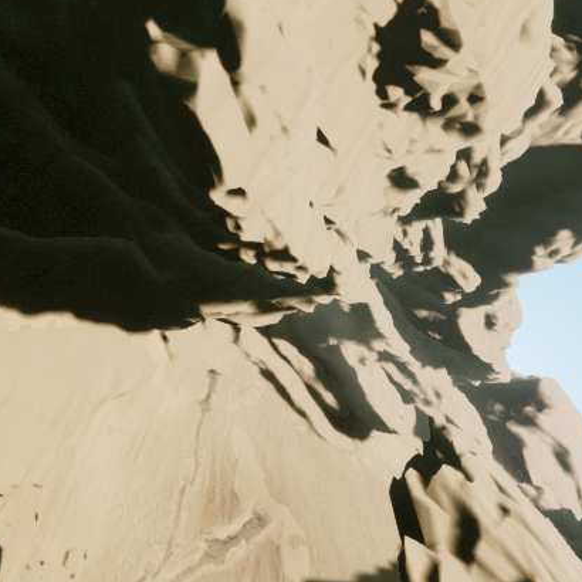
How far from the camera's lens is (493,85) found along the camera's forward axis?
1916cm

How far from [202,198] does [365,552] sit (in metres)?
30.5

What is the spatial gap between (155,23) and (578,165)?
143 ft

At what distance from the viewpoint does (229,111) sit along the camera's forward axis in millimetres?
8062

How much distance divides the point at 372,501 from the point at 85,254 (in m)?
28.5

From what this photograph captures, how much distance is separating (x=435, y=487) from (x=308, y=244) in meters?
7.06

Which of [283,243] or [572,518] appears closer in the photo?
[283,243]

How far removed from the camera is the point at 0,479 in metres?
18.4

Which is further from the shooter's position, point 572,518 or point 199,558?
point 572,518

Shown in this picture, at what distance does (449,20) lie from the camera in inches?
669

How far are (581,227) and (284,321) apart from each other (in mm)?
32712

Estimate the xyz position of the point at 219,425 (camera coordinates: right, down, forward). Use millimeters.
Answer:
(-4939, 9208, 32706)

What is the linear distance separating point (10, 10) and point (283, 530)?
29.4 metres

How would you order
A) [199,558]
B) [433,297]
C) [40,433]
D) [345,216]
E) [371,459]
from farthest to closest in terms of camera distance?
1. [433,297]
2. [371,459]
3. [199,558]
4. [40,433]
5. [345,216]

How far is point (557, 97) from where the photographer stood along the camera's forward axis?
27493mm

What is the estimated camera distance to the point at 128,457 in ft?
87.0

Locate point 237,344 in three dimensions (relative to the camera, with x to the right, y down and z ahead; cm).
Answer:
(-452, 443, 3973)

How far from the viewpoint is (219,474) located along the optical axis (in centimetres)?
2984

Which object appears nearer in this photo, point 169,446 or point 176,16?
point 176,16

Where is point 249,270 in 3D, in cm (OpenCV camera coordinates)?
(-201, -107, 2220)

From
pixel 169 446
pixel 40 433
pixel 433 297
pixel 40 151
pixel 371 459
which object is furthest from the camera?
pixel 433 297

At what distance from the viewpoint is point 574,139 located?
37996mm

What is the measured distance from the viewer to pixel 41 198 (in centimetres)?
1460
